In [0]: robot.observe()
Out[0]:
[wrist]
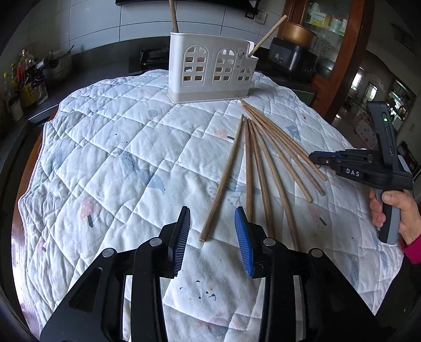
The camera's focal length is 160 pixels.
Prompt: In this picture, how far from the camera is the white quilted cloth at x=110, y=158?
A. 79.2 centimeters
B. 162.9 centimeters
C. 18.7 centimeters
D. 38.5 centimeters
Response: C

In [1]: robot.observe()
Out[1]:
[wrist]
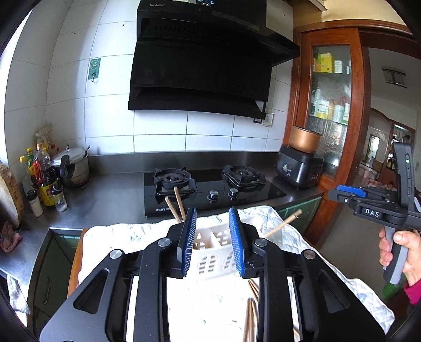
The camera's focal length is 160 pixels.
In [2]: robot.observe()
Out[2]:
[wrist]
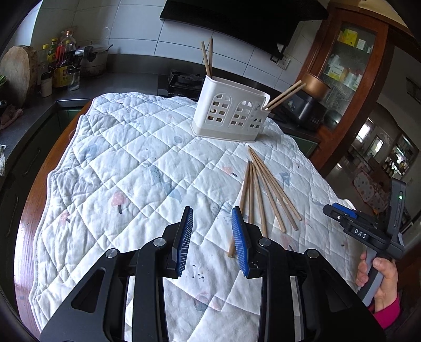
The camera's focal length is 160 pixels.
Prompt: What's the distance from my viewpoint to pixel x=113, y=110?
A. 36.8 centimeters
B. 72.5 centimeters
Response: A

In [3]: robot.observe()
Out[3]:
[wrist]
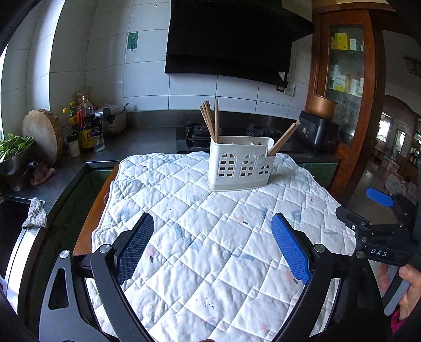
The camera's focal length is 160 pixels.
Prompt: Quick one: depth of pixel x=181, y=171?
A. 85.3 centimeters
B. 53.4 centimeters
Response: B

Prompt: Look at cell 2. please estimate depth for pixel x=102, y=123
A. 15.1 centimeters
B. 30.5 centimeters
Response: B

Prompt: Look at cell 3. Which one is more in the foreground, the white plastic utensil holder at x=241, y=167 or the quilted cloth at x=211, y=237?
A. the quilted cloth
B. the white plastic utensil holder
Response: A

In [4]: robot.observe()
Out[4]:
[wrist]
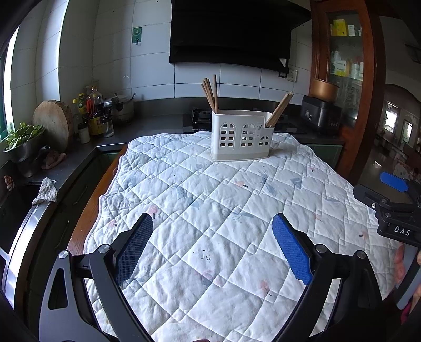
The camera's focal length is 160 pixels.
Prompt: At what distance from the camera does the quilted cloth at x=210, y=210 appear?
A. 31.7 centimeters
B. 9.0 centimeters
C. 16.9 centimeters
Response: A

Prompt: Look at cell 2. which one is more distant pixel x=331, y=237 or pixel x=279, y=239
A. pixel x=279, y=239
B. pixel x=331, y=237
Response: B

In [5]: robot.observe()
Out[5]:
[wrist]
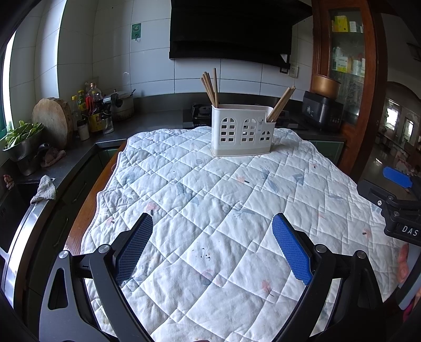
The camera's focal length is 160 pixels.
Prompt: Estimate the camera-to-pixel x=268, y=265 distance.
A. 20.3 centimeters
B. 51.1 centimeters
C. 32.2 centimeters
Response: A

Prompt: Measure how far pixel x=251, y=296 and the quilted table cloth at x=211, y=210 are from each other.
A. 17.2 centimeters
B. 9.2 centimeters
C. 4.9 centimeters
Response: A

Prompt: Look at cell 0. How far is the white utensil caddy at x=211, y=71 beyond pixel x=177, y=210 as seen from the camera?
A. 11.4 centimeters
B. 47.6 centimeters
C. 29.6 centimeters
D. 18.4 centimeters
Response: A

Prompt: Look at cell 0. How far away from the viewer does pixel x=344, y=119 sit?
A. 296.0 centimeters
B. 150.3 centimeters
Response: A

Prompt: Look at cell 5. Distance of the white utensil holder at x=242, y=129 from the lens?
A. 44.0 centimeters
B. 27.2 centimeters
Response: A

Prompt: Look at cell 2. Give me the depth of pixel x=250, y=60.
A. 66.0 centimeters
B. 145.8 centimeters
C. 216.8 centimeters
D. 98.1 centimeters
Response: D

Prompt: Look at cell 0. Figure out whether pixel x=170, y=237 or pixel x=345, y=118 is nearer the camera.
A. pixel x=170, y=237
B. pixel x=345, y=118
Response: A

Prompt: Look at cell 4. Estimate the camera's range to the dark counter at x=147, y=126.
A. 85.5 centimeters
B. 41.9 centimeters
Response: A

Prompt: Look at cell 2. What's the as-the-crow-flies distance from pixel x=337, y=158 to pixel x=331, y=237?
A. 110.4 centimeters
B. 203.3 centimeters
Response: A

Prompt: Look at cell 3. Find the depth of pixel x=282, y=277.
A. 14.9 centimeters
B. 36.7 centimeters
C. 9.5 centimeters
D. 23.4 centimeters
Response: D

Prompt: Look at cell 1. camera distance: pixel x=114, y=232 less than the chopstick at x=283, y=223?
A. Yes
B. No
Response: B

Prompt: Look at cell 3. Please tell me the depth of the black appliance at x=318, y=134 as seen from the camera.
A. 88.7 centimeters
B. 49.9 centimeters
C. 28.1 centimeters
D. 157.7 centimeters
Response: A

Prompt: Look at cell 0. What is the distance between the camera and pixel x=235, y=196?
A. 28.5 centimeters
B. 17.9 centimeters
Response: B

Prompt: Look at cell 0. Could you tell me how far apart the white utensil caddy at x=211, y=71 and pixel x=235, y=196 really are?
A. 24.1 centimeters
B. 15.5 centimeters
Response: A

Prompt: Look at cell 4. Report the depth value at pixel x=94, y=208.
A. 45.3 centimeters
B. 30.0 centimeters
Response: B

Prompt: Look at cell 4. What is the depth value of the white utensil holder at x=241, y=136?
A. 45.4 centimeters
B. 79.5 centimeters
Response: A

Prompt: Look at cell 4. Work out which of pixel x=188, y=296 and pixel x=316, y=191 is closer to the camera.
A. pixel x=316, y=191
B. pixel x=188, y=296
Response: B

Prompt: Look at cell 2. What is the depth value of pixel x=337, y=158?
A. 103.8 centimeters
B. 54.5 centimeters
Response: A

